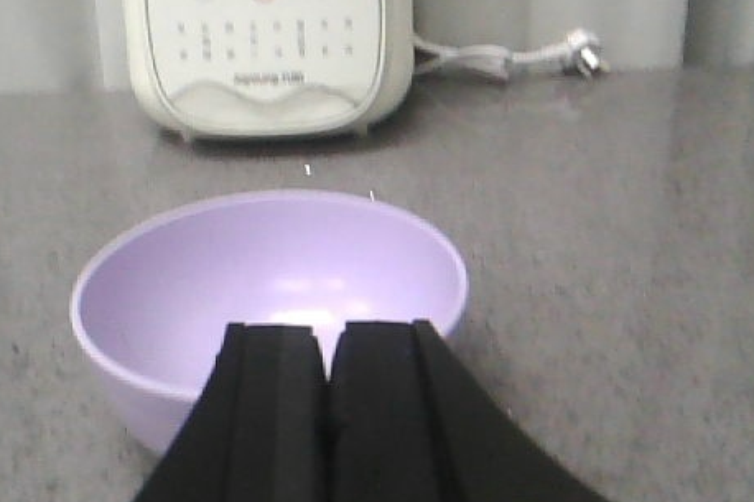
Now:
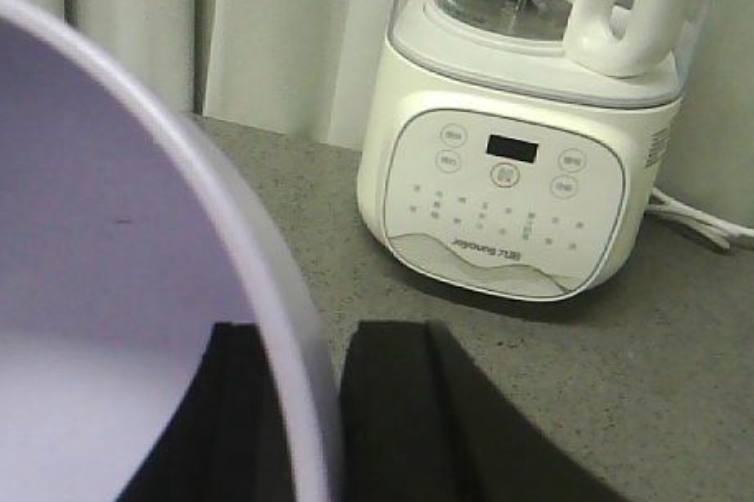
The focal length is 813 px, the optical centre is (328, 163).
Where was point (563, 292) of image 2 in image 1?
[354, 105]
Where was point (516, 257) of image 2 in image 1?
[299, 79]
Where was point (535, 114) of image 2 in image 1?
out of view
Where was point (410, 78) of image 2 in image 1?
out of view
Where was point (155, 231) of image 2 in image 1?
out of view
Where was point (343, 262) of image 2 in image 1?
[127, 152]
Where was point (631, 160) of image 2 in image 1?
out of view
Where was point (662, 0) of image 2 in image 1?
out of view
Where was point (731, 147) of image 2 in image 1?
out of view
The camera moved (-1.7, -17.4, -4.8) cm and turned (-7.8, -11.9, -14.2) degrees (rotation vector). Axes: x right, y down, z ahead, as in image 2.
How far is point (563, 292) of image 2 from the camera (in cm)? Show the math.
In image 1: (354, 105)
Lens distortion: small
Without the rotation = (354, 105) rotated by (7.8, 11.9, 14.2) degrees = (556, 19)
Parallax in y = 19 − 292 = -273 px
Pixels from centre = 19 − 163 = -144 px
Depth = (focal length × move down − pixels from centre × move ahead) / parallax = (813 × (-17.4) − (-144) × (-4.8)) / (-273) = (-14146.2 − 691.2) / (-273) = -14837.4 / (-273) = 54.3 cm
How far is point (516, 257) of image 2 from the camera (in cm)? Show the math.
In image 1: (299, 79)
Lens distortion: small
Without the rotation = (299, 79) rotated by (7.8, 11.9, 14.2) degrees = (506, -20)
Parallax in y = -20 − 257 = -277 px
Pixels from centre = -20 − 163 = -183 px
Depth = (focal length × move down − pixels from centre × move ahead) / parallax = (813 × (-17.4) − (-183) × (-4.8)) / (-277) = (-14146.2 − 878.4) / (-277) = -15024.6 / (-277) = 54.2 cm
